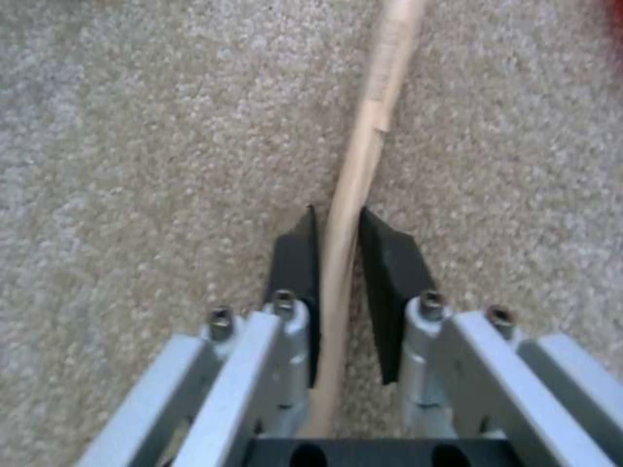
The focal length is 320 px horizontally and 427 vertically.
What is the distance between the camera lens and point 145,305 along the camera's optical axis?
0.11 metres

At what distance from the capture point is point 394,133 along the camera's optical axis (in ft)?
0.45

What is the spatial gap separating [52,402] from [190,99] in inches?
3.96

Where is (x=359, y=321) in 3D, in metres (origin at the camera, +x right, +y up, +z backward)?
(0.018, -0.025, -0.121)

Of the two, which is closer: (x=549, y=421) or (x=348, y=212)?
(x=549, y=421)

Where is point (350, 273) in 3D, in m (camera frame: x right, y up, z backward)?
(0.014, -0.011, -0.120)

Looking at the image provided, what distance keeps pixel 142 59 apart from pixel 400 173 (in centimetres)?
12.3

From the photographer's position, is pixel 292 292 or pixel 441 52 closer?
pixel 292 292

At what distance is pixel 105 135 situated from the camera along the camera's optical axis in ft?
0.44

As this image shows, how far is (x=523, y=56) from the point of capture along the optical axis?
0.14 metres

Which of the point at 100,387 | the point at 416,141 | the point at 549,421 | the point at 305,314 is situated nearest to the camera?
the point at 549,421

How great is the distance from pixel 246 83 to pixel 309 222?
0.209ft

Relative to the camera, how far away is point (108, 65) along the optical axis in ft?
0.47

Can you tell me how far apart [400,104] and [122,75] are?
0.13 metres

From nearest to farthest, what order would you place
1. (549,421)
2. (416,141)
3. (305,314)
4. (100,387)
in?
(549,421), (305,314), (100,387), (416,141)

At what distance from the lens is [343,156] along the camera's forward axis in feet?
0.42

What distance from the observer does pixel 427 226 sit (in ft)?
0.42

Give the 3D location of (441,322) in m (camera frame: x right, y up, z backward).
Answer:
(0.032, -0.017, -0.077)

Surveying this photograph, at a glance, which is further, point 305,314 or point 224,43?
point 224,43

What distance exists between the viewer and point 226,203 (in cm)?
12.4

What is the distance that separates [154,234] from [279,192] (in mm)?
50

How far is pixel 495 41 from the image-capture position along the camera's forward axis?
0.15 metres

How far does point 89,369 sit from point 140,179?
0.185ft
